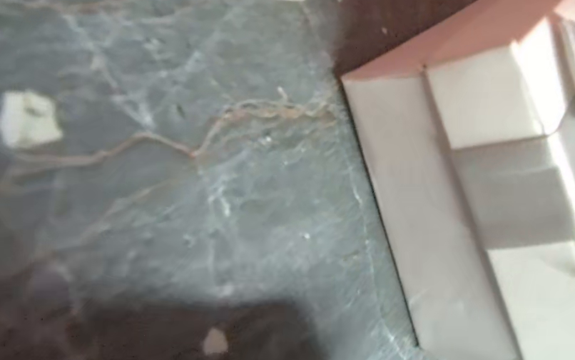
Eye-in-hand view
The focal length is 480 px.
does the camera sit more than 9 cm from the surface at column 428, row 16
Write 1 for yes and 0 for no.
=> 1
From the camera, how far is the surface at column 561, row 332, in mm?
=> 91
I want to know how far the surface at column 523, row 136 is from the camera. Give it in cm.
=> 7.9
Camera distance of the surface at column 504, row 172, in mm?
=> 84
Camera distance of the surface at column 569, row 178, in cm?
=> 7.8
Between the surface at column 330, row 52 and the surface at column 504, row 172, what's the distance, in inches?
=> 1.7
